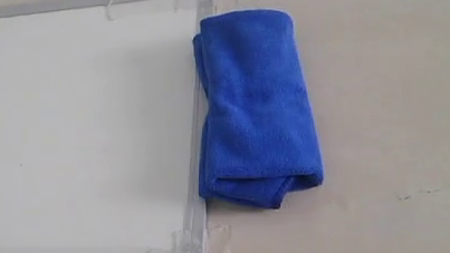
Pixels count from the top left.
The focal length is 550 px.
Q: Before I pick it up, is the blue cloth wider than 5 in? True or false?
A: False
